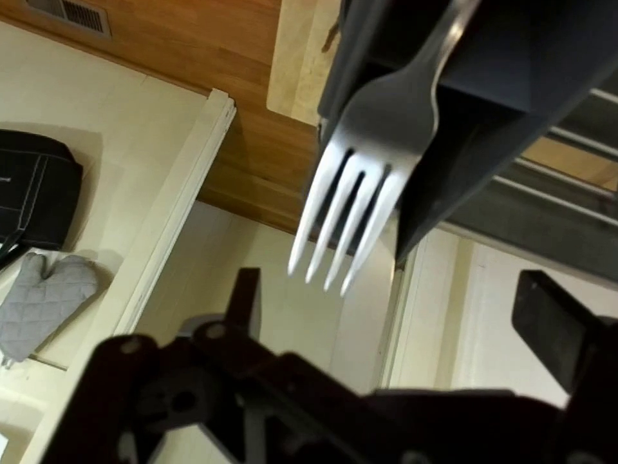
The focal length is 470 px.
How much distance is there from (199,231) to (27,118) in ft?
3.723

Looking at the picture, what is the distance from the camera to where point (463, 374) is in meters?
1.533

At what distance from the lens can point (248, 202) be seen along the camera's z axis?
2.605 meters

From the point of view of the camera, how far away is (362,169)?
0.150 m

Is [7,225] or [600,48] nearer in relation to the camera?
[600,48]

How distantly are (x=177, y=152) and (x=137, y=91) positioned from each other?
0.322m

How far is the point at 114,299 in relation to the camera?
151.8 cm

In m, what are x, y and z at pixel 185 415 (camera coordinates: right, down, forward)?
(-0.030, 0.044, 0.113)

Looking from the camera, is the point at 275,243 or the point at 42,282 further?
the point at 275,243

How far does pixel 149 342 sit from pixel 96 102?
1.964 m

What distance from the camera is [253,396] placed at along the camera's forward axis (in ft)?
0.300

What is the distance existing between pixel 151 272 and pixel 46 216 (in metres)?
0.376

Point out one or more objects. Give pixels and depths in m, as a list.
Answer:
- fork [389,116]: 0.139 m

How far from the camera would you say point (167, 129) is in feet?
6.055

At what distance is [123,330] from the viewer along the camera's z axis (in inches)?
59.38

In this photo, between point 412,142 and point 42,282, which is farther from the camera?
point 42,282

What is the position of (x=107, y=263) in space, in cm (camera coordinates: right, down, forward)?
(-67.6, 10.5, 156.9)

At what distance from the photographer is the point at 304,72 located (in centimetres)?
35.0
